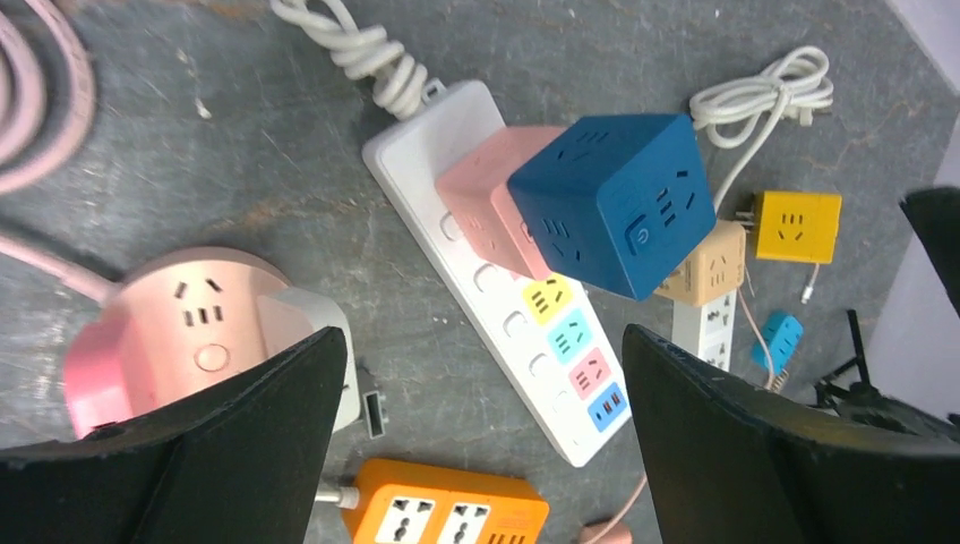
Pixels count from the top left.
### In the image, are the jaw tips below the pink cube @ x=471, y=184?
Yes

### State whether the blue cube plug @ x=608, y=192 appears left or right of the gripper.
Right

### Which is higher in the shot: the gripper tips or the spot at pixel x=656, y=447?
The gripper tips

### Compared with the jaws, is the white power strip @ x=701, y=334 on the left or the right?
Right

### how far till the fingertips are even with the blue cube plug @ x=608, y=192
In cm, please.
5.8 cm

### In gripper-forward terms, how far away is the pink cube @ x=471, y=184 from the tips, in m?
0.109 m

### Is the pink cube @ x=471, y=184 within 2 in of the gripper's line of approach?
Yes

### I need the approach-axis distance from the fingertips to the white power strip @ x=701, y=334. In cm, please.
15.3 cm

